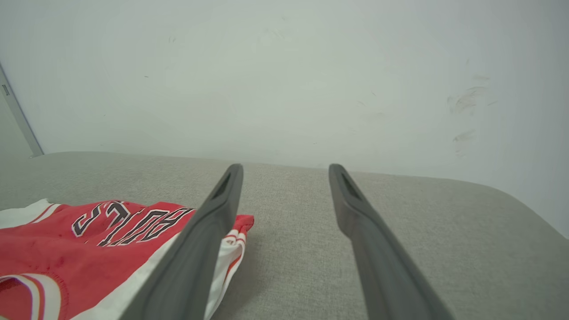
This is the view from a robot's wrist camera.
please estimate depth for point 297,201
Use cm. No need to be exact.
about 33 centimeters
In the actual world, point 297,274 is how far from point 513,78, in cm? No need to be exact.
about 63 centimeters
Estimate depth: point 461,96. Use cm. No need to be exact.
about 49 centimeters
i need the depth for point 321,80
Use cm. No need to be exact.
about 54 centimeters
How far off is point 76,127 from whoever took this picture, in cm? No need to be exact.
about 75 centimeters
Tell me whether point 121,83 is closer to the camera than point 513,78. (yes/no)
no
Camera-to-point 297,274 range, in cm? No need to be exact.
about 22 centimeters
